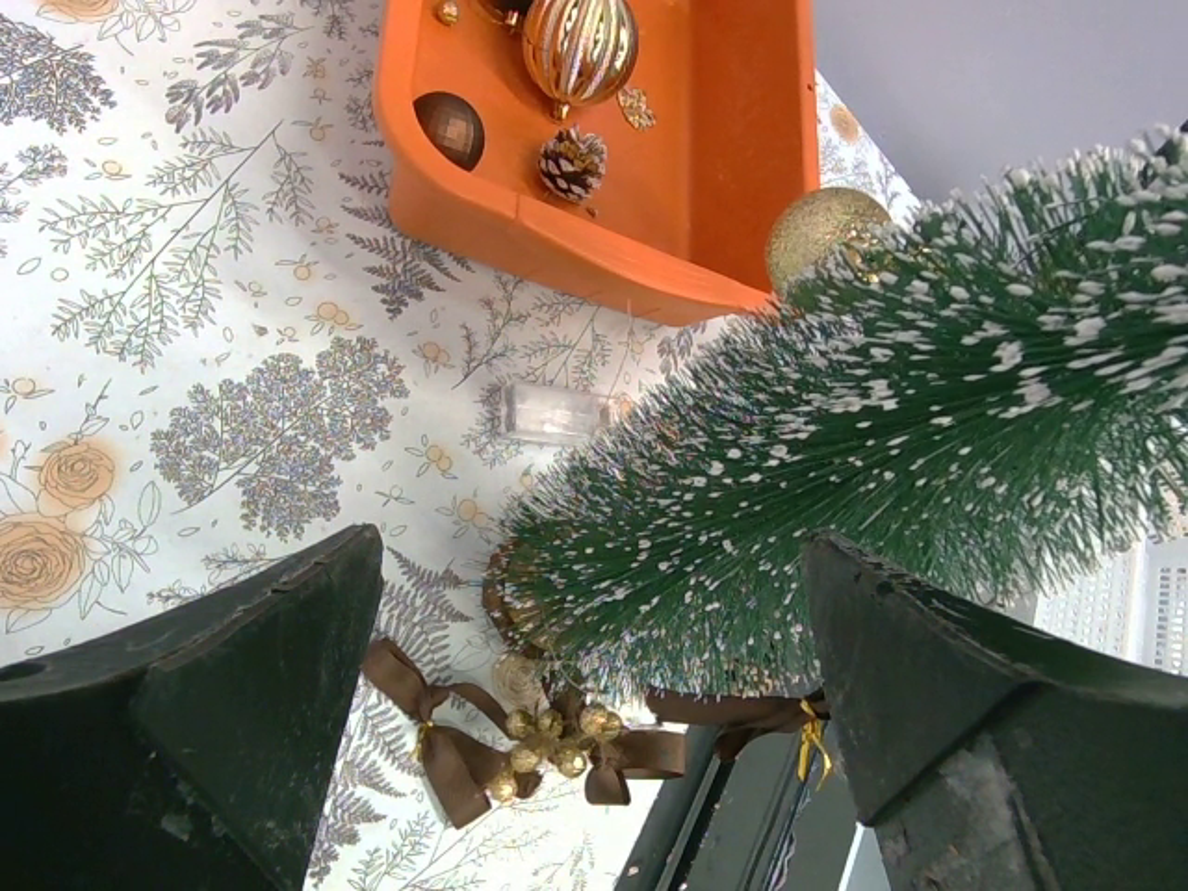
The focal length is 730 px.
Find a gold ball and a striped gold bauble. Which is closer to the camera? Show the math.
Gold ball: at (826, 218), depth ≈ 20.8 cm
Striped gold bauble: at (580, 41), depth ≈ 44.7 cm
Compare the depths: 20.8 < 44.7
Closer to the camera: gold ball
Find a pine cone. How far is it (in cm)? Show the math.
Position in the image: (570, 156)
Edges: (543, 152), (603, 176)
Size in the image = √((603 − 543)² + (176 − 152)²) = 65 px
Real size ≈ 4.1 cm
Distance = focal length × real size / size in the image = 730 × 4.1 / 65 = 46.0 cm
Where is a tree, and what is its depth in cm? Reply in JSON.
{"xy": [968, 409], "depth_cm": 14.3}
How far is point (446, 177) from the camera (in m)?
0.324
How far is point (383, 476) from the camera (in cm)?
38.7
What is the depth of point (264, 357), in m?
0.368
